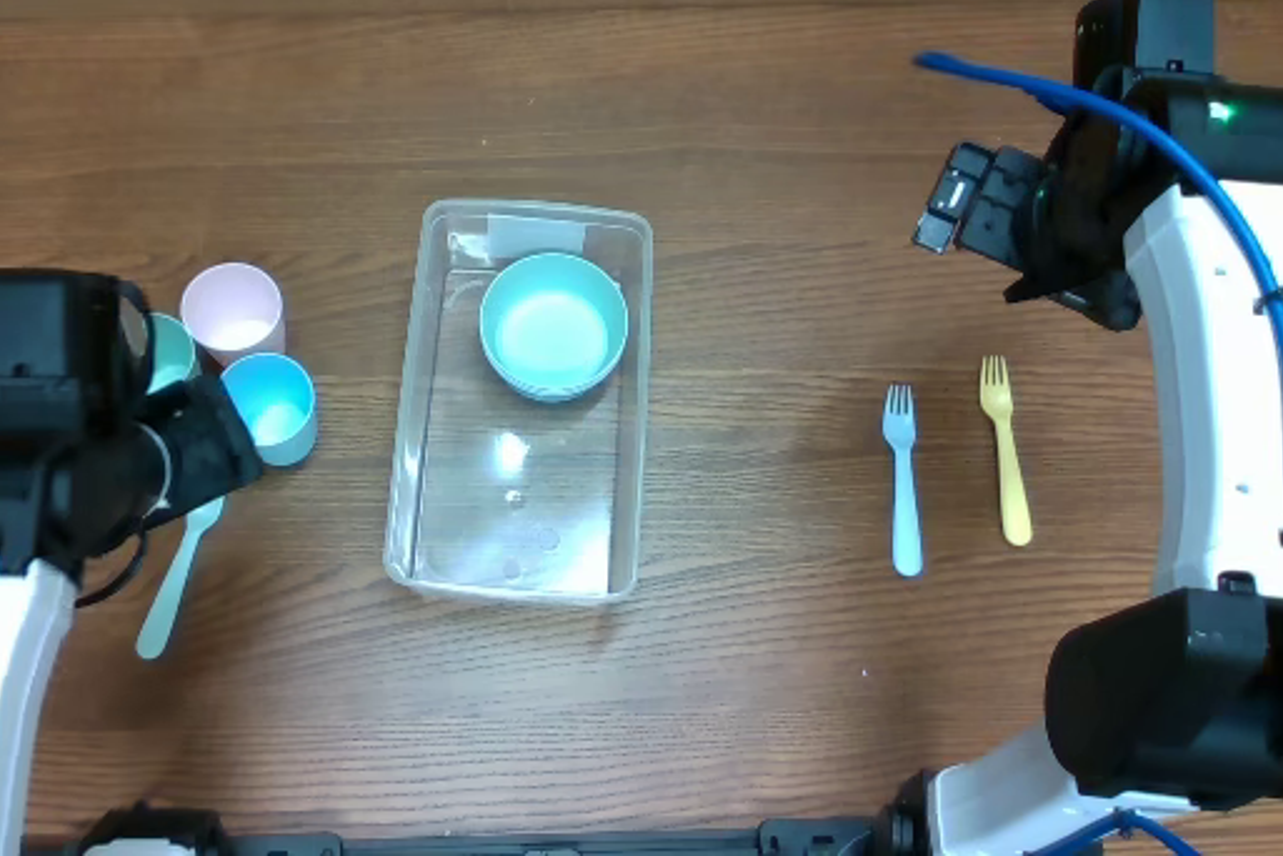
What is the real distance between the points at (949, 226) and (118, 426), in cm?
50.3
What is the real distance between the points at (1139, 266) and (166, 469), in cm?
48.5
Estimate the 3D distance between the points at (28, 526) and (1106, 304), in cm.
59.5
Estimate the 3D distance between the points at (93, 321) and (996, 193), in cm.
51.4
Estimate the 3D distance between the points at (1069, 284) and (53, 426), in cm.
56.3
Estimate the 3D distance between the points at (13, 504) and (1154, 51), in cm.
56.2
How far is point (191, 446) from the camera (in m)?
0.628
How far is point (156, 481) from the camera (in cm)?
59.6
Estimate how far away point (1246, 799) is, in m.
0.480
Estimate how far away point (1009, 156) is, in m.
0.680
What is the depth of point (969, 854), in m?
0.644
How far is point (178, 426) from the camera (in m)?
0.628
